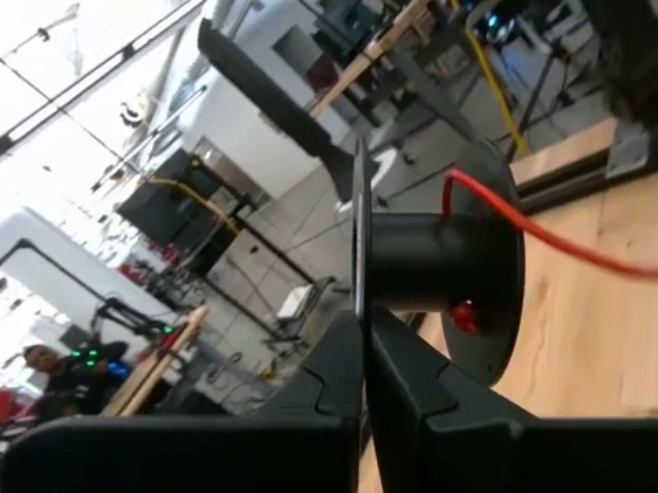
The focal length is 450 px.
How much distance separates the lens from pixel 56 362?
298.1cm

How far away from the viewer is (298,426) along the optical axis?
0.034 m

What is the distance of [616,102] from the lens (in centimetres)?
51.7

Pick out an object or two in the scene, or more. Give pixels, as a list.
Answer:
- red cord (568, 244)

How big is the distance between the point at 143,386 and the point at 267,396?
2.641ft

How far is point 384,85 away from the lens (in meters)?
3.445

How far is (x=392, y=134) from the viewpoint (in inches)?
130.14

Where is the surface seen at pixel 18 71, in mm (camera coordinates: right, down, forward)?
(-2386, -1342, 3366)

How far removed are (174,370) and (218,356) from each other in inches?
11.96

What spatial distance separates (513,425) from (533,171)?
2.659ft

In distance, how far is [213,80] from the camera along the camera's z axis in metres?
4.779

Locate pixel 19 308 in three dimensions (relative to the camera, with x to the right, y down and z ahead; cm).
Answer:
(-228.0, 46.0, 322.0)

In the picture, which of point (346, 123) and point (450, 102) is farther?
point (346, 123)

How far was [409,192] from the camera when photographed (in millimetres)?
3339

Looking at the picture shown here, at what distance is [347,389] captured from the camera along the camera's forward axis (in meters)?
0.064

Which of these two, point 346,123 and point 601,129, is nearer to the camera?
point 601,129

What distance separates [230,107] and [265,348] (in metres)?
2.808

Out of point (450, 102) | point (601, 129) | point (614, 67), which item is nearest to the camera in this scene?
point (614, 67)
